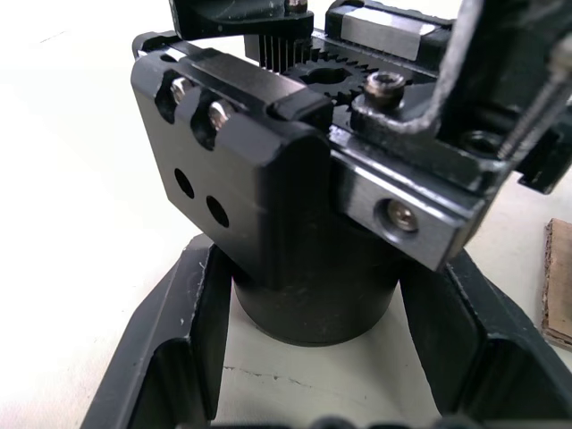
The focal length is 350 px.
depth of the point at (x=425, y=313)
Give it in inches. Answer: 3 in
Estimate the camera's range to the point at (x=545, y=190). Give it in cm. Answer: 7 cm
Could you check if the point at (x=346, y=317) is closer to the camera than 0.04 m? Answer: no
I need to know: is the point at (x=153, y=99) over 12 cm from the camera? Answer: no
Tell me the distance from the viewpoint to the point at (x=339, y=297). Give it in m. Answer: 0.07 m
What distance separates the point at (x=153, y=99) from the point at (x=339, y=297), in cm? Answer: 5 cm
